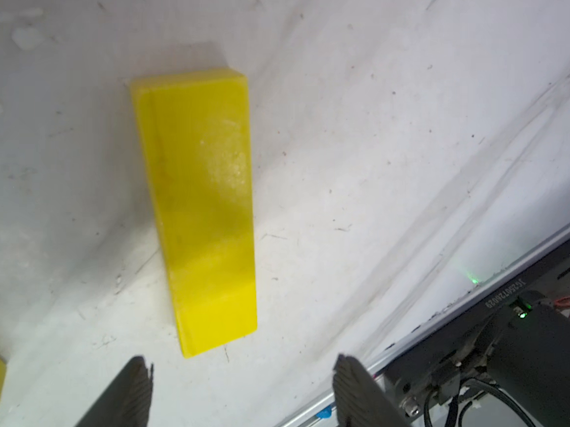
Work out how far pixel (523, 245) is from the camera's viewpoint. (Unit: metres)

0.241 m, roughly.

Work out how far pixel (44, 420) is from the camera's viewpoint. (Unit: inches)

The depth is 4.7 in.

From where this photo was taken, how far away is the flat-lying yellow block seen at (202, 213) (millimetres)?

Looks like 96 mm.

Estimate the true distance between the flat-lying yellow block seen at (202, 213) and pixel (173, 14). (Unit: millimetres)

Around 51 mm, point to point.

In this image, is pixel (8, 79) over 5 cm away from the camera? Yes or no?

Yes.

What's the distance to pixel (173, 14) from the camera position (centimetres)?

I'd say 8.0 cm.

